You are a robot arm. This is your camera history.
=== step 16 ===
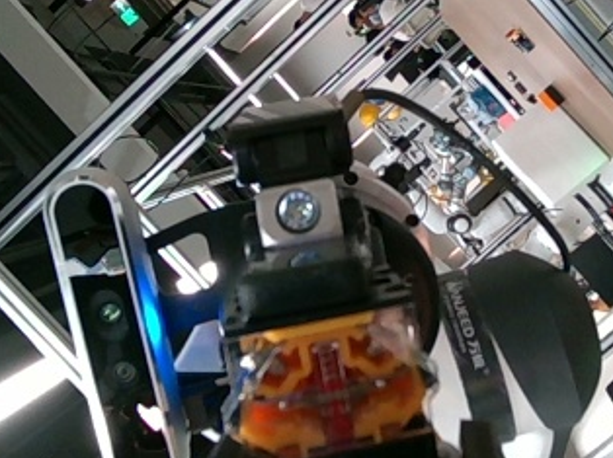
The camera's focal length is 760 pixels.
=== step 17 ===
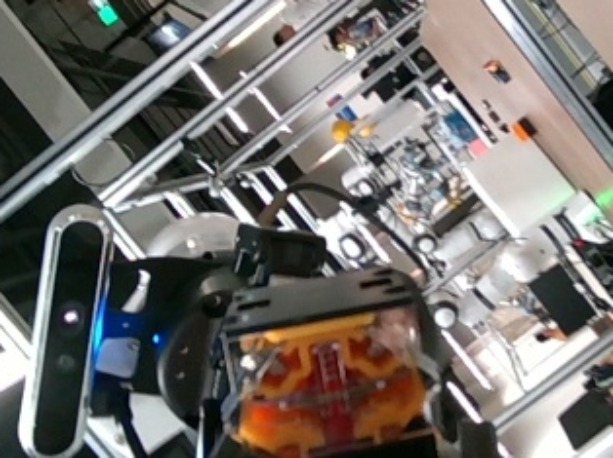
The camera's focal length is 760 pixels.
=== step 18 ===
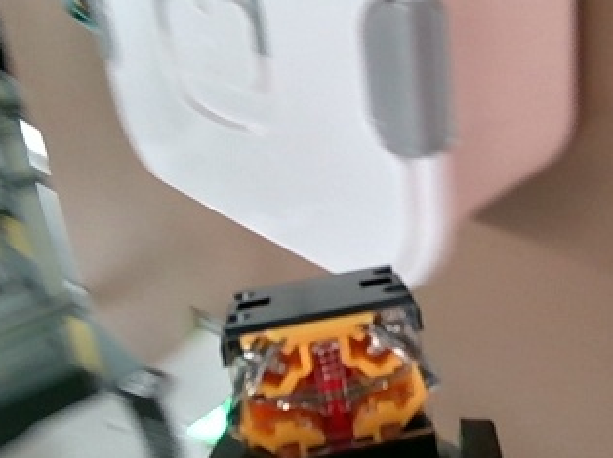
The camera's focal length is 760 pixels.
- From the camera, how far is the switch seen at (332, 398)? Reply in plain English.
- Close to 13.6 centimetres.
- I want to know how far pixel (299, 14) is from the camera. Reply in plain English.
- Its depth is about 34.6 centimetres.
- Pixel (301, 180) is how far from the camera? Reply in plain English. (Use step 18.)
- 39.8 centimetres or so.
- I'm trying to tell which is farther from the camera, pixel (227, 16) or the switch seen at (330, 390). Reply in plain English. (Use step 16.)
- That would be pixel (227, 16).
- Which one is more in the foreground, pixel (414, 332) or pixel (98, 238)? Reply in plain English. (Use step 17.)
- Pixel (414, 332).
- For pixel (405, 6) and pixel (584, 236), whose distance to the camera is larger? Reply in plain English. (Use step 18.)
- I'd go with pixel (584, 236).
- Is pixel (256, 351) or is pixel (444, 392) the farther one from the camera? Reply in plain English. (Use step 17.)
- That's pixel (444, 392).
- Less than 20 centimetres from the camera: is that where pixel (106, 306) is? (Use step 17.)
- no
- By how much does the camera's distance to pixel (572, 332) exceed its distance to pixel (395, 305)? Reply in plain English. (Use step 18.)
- 34.7 centimetres behind.
